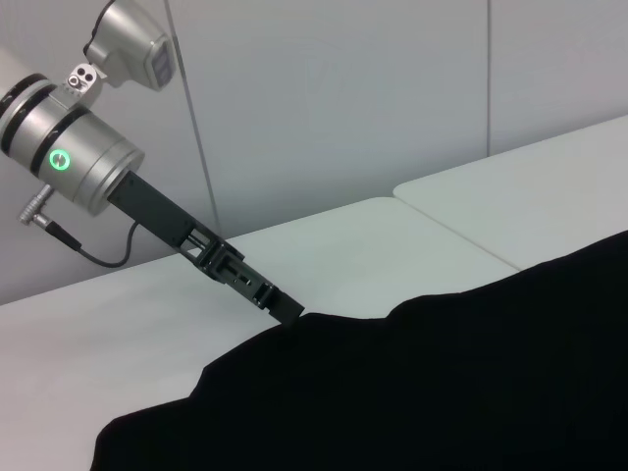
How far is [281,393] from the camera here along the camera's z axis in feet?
1.415

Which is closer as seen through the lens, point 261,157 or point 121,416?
point 121,416

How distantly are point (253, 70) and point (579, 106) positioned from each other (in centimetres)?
49.1

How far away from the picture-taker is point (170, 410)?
423mm

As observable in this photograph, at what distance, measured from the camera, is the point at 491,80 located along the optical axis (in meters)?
0.812

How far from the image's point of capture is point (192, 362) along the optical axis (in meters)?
0.495

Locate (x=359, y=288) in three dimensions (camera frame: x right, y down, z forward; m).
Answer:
(0.038, 0.049, 0.564)

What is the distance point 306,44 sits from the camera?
0.713 metres

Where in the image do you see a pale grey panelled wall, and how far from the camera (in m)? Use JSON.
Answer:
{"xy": [343, 88], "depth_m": 0.749}

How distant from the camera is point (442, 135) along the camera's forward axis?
0.822 m

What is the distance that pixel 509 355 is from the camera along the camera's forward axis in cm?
44.1

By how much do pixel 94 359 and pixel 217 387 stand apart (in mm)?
136

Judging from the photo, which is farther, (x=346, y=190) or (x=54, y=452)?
(x=346, y=190)

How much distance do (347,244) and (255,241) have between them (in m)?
0.112

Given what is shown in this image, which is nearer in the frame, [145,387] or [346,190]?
[145,387]

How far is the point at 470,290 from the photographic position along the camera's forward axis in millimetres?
533

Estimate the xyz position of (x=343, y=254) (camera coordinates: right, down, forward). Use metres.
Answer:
(0.026, 0.019, 0.632)

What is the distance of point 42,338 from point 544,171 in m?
0.604
